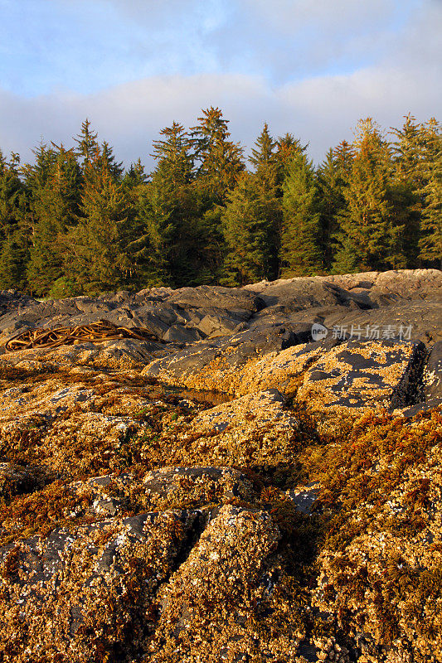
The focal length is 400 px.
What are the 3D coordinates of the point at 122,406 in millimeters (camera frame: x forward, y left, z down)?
(4574, 1118, 850)

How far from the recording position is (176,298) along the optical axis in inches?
862

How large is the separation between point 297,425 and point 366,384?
1193 mm

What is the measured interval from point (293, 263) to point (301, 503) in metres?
42.5

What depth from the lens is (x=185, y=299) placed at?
21562mm

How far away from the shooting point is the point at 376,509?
8.37 ft

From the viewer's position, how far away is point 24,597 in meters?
2.18

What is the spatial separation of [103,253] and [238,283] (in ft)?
45.7

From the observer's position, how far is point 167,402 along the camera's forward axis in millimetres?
5000

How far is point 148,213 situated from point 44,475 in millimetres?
40141

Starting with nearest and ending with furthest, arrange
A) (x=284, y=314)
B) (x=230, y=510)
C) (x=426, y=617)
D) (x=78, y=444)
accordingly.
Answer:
(x=426, y=617)
(x=230, y=510)
(x=78, y=444)
(x=284, y=314)

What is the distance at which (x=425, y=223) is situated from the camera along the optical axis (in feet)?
150

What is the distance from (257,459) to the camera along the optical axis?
3.54 m

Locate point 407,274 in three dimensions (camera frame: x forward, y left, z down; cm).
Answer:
(3209, -1483, -451)

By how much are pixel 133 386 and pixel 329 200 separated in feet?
154

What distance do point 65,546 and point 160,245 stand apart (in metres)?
39.6

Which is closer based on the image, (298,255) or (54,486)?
(54,486)

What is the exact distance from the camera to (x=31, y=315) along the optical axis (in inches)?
754

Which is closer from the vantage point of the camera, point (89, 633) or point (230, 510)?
point (89, 633)

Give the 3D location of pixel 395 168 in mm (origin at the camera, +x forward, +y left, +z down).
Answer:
(56312, -24281, -22720)

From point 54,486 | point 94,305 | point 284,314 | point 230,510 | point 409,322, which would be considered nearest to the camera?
point 230,510

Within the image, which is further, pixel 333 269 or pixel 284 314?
pixel 333 269

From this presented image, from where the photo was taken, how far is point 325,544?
2469 millimetres
